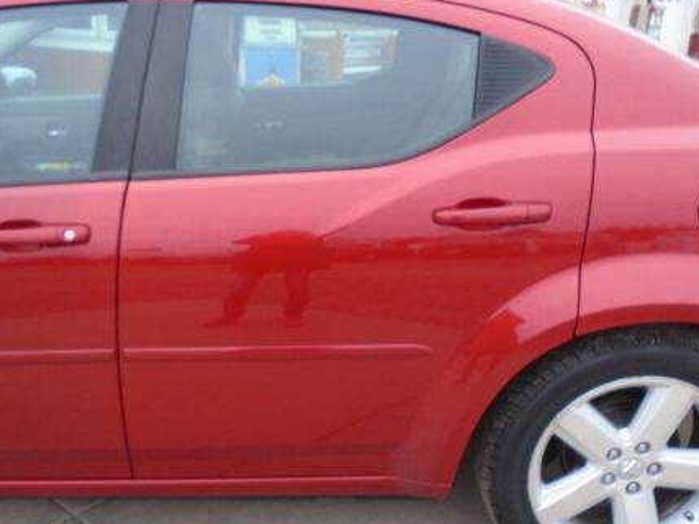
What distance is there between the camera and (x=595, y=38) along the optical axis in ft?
6.75

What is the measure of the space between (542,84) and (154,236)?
3.28ft

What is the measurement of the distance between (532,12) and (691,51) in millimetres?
18438

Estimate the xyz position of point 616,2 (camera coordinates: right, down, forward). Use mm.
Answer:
(5006, -4882, 15912)

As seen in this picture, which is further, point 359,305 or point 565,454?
point 565,454

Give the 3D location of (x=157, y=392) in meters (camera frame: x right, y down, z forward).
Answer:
(-0.48, 0.32, 2.01)

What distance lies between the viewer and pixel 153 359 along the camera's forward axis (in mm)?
1973

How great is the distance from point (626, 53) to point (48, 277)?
4.91 feet

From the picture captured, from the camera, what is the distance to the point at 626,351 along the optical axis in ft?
6.71

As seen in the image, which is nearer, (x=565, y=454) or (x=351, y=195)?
(x=351, y=195)

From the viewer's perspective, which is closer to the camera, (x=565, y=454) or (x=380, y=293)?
(x=380, y=293)

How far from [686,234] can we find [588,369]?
1.28ft

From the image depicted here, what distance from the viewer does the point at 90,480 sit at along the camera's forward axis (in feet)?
7.01

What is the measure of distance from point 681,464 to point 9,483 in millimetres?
1775

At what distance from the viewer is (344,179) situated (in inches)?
76.7

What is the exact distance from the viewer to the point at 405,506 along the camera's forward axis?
261cm

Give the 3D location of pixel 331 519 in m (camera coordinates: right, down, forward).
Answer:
(-0.06, 0.80, 2.53)

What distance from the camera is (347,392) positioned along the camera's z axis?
205 cm

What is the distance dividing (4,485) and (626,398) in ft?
5.49

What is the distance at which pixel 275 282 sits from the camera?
192 centimetres

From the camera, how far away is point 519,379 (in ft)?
6.89
